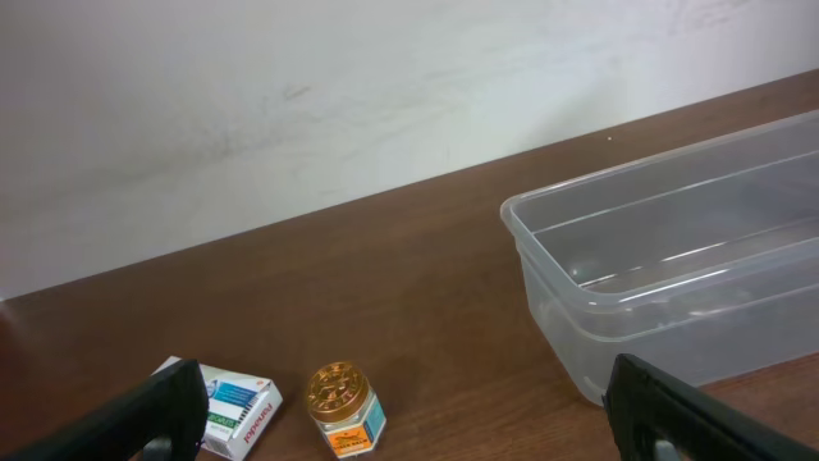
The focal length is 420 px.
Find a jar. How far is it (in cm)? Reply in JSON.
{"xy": [346, 410], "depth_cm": 25.1}
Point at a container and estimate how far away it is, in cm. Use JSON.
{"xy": [667, 242], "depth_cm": 34.7}
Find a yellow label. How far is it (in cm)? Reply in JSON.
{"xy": [348, 441], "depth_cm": 26.2}
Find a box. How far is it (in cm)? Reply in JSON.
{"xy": [243, 395], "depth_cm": 30.2}
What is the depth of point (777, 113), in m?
0.560
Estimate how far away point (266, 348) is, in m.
0.388
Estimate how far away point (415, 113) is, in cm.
59.0
